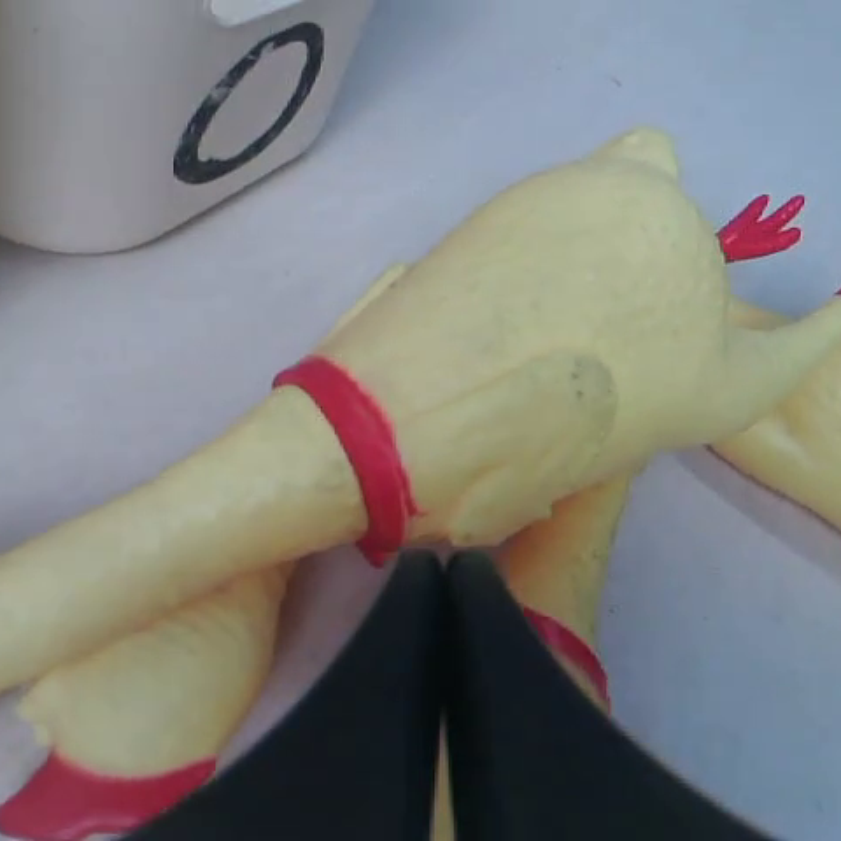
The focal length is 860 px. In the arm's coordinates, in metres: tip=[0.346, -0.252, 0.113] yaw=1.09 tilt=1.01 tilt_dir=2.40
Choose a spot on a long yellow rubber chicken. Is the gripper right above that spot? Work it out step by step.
Long yellow rubber chicken: pixel (563, 342)
Spot straight below the gripper: (243, 776)
Gap right in the picture ≈ 0.040 m
Gap up in the picture ≈ 0.079 m
Picture right, in the arm's axes = (cos(yaw), sin(yaw)) = (cos(1.09), sin(1.09)) = (0.462, 0.887)
Picture up, in the arm's axes = (-sin(yaw), cos(yaw)) = (-0.887, 0.462)
Move = gap right × picture right + gap up × picture up = 0.040 × (0.462, 0.887) + 0.079 × (-0.887, 0.462) = (-0.052, 0.072) m
Goal = tip + move = (0.346, -0.252) + (-0.052, 0.072) = (0.294, -0.180) m
Length of the move = √((-0.052)² + 0.072²) = 0.089 m
Lined up (within 0.02 m)? 0.089 ≥ 0.02, so no
